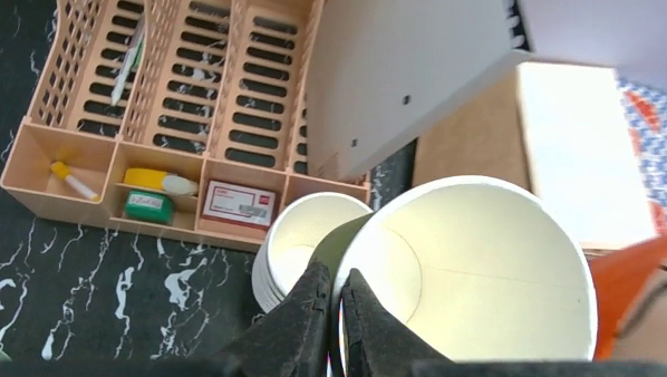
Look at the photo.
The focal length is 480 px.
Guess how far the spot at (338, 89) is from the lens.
52.2 centimetres

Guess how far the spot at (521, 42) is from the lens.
30.8 centimetres

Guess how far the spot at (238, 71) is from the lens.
60.1 centimetres

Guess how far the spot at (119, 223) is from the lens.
48.5 centimetres

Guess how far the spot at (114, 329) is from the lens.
47.3 centimetres

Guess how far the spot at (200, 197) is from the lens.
47.6 centimetres

